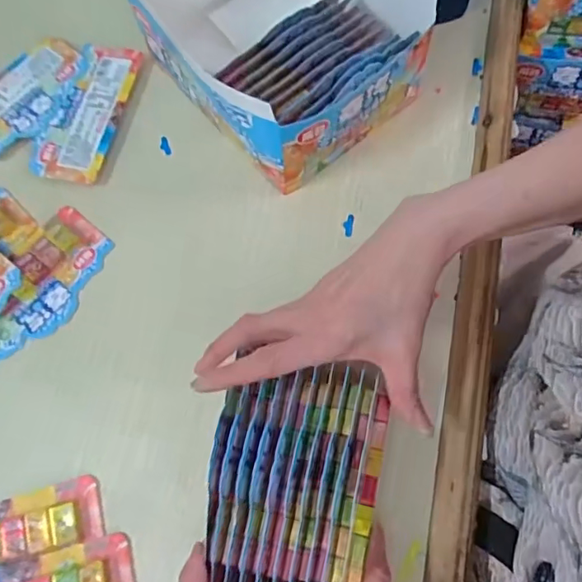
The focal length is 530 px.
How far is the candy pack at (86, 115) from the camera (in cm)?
48.1
